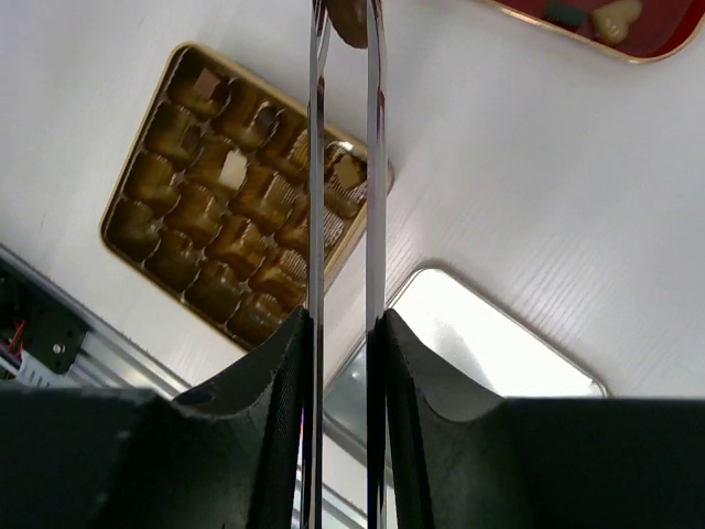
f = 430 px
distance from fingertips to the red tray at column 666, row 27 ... 29.3 centimetres
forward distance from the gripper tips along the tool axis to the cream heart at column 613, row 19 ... 21.5 centimetres
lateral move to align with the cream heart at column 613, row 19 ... 16.8 centimetres right
